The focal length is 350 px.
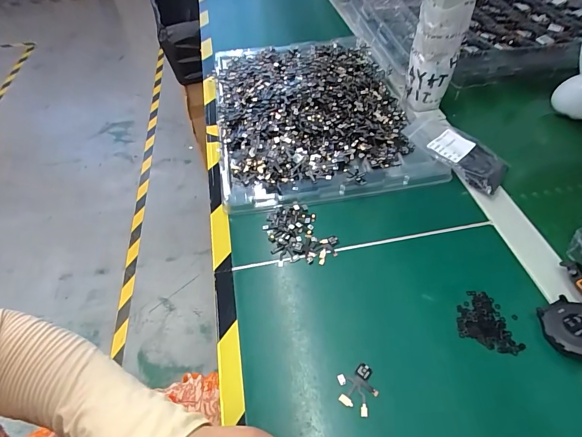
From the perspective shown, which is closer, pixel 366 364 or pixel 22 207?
pixel 366 364

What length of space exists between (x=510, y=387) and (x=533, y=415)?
0.022 meters

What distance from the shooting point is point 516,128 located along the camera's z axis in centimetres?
56.9

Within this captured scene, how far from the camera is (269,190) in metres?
0.397

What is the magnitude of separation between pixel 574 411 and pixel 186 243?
3.933 ft

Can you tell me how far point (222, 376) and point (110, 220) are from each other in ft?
4.214

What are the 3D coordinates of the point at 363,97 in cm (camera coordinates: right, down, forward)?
(10.3, -17.4, 49.7)

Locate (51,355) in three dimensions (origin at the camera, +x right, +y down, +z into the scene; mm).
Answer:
(-199, 113, 287)

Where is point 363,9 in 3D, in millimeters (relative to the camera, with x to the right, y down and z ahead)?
(149, -424, 704)

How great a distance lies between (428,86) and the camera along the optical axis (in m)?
0.488

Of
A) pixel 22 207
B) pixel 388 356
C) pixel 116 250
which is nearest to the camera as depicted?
pixel 388 356

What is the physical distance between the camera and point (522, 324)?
30.4cm

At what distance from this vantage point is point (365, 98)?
498mm

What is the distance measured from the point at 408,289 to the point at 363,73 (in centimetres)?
36.9

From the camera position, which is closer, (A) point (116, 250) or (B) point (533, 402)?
(B) point (533, 402)

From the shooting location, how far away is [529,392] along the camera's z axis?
27.2 centimetres

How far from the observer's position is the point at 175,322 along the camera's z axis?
1.107m

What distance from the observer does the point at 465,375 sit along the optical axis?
27.9 centimetres

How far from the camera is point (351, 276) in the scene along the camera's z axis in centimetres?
34.2

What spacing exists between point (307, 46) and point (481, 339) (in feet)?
1.838

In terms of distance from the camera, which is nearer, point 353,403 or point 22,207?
point 353,403

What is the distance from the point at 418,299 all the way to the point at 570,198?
25.0 cm

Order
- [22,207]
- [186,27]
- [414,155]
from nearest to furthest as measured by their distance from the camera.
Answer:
[414,155], [186,27], [22,207]
